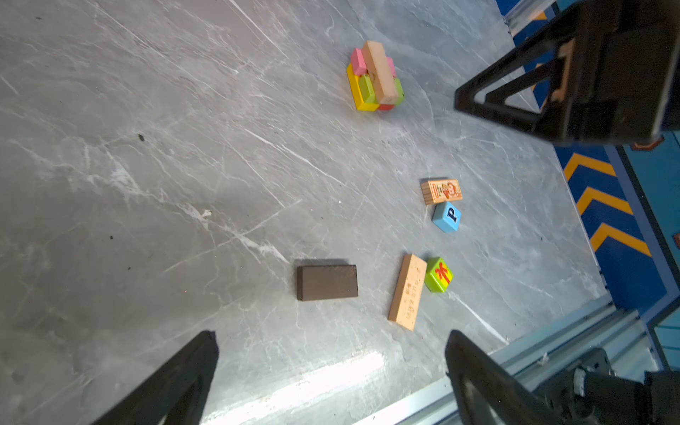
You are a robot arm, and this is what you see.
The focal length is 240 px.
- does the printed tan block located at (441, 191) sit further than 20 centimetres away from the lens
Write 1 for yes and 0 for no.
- 1
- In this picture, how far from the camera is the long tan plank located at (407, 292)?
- about 26.7 centimetres
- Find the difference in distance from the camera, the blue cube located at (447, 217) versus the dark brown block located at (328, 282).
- about 8.5 centimetres
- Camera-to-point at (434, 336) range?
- about 28.4 centimetres
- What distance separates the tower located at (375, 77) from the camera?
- about 29.7 centimetres
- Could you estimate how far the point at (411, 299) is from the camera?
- about 26.7 centimetres
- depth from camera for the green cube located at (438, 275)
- about 28.5 centimetres
